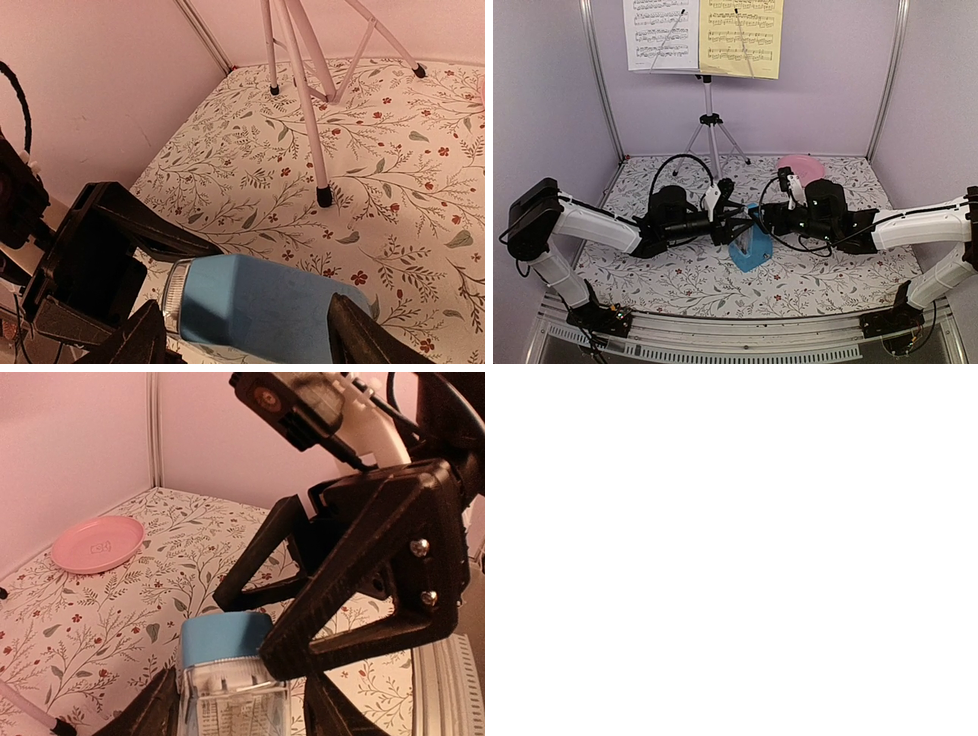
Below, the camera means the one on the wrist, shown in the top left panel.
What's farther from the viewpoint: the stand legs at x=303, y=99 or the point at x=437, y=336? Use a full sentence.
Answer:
Ranking the stand legs at x=303, y=99 and the point at x=437, y=336 by depth, the farther comes out as the stand legs at x=303, y=99.
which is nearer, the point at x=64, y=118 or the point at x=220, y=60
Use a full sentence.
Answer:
Looking at the point at x=64, y=118 and the point at x=220, y=60, the camera sits closer to the point at x=64, y=118.
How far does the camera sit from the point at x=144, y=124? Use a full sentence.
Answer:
The z-distance from the camera to the point at x=144, y=124 is 679 mm.
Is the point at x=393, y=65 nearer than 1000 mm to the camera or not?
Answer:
yes
